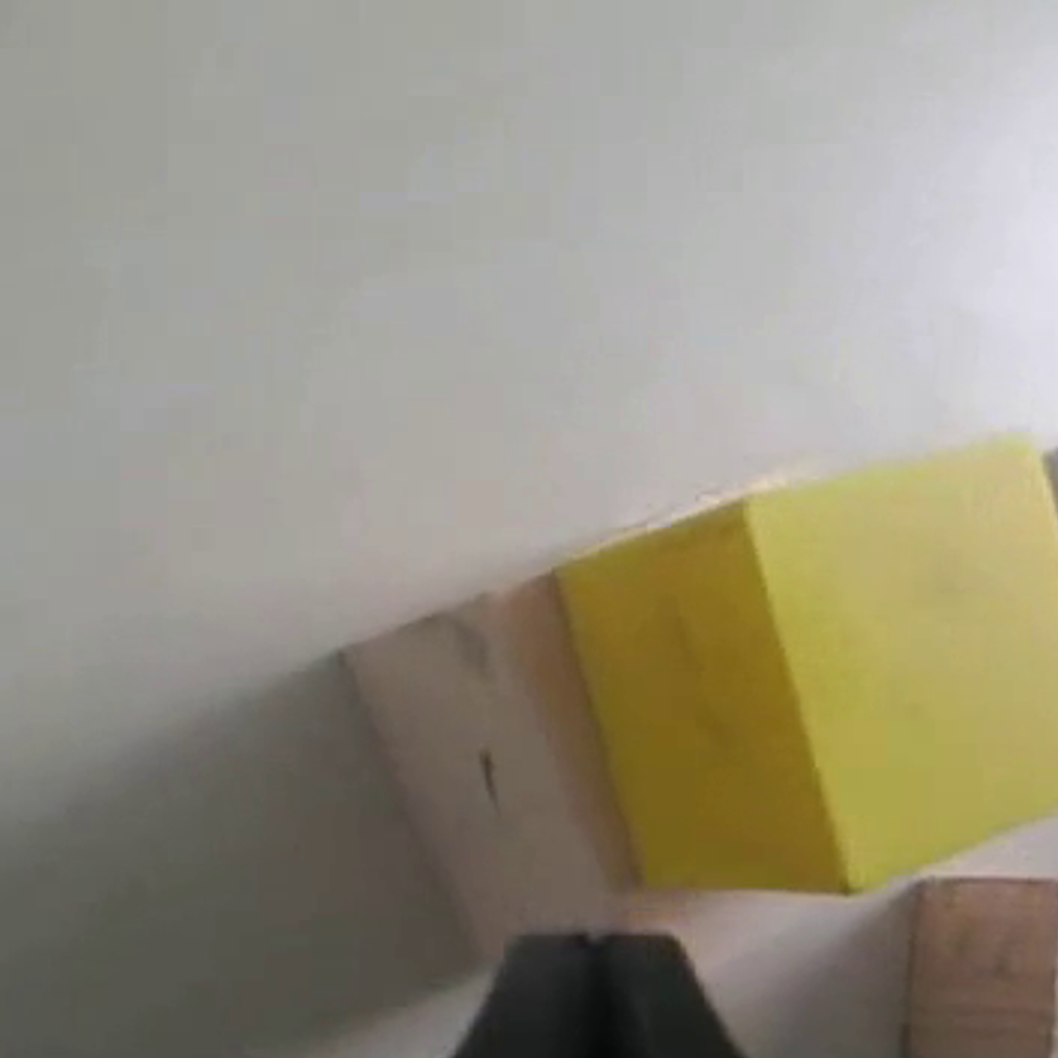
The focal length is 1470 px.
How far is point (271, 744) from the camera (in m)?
0.31
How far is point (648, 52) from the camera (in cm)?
38.9
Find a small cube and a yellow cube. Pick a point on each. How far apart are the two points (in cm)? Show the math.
Small cube: at (1056, 987), depth ≈ 34.6 cm
Yellow cube: at (849, 681), depth ≈ 21.6 cm
Offset in the image plane ≈ 10.2 cm
Depth offset = 34.6 − 21.6 = 13.0 cm
Distance = √(offset in the image plane² + depth offset²) = √(10.2² + 13.0²) = 16.5 cm
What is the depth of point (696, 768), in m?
0.24
